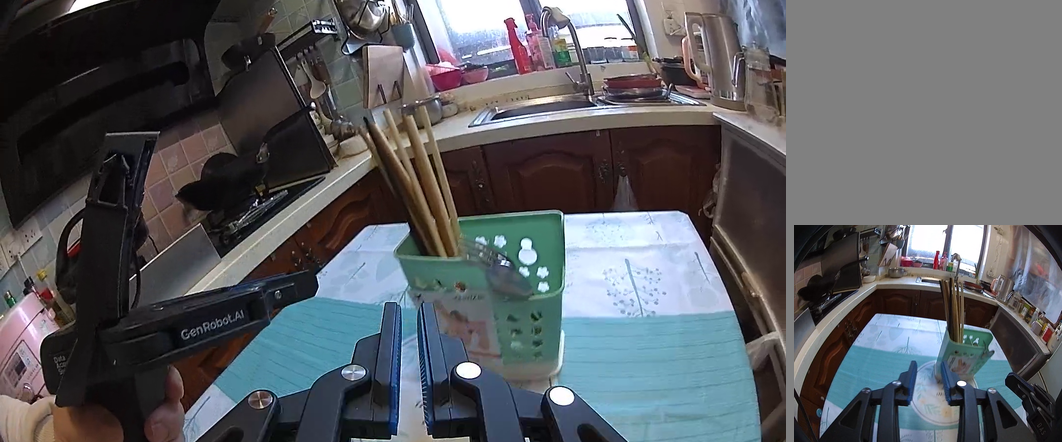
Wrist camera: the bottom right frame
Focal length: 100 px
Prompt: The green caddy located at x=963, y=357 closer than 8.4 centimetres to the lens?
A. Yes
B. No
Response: B. No

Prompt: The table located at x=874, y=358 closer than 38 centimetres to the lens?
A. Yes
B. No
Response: A. Yes

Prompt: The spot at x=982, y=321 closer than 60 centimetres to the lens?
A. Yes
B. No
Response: B. No

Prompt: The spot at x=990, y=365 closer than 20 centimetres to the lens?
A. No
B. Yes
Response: A. No

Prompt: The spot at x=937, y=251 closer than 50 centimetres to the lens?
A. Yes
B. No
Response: B. No

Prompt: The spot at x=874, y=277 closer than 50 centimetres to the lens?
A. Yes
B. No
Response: B. No

